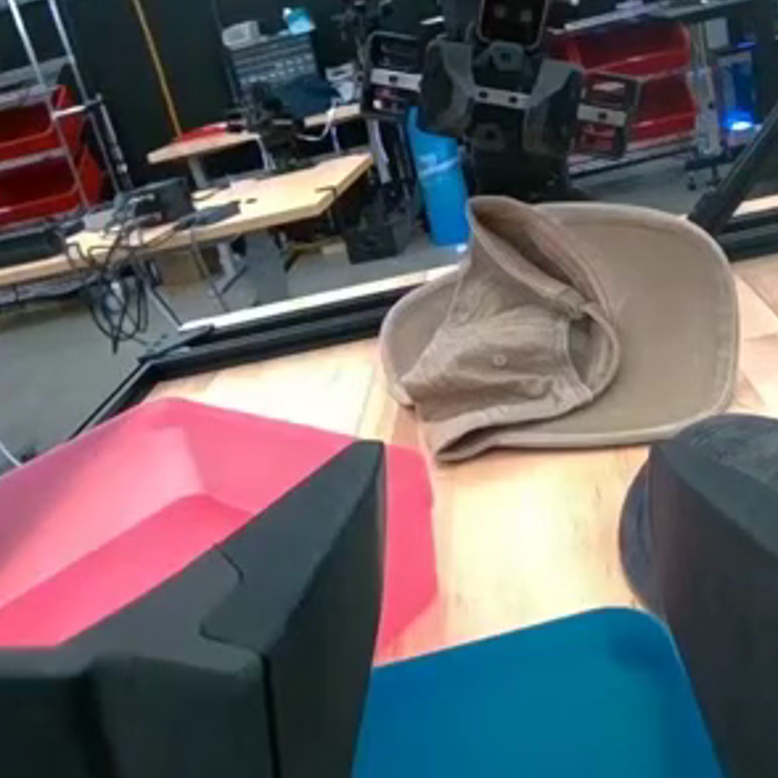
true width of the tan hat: 14.8 centimeters
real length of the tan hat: 22.9 centimeters
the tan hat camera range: 53.7 centimeters
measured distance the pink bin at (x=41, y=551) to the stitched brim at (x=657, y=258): 41.3 centimeters
